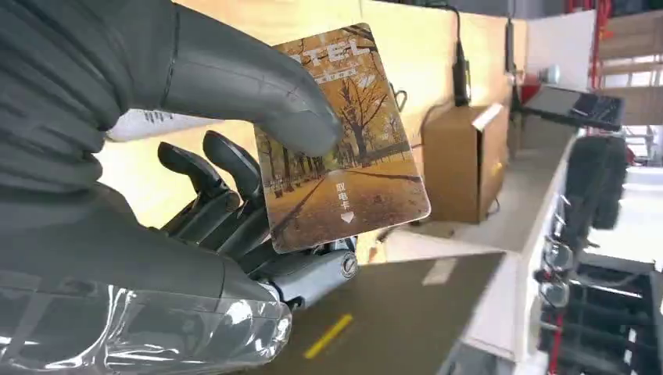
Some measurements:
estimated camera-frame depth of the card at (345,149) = 12.1 centimetres
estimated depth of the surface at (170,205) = 31.1 centimetres
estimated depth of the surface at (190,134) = 30.9 centimetres
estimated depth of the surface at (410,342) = 29.3 centimetres
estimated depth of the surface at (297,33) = 38.1 centimetres
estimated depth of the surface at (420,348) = 27.9 centimetres
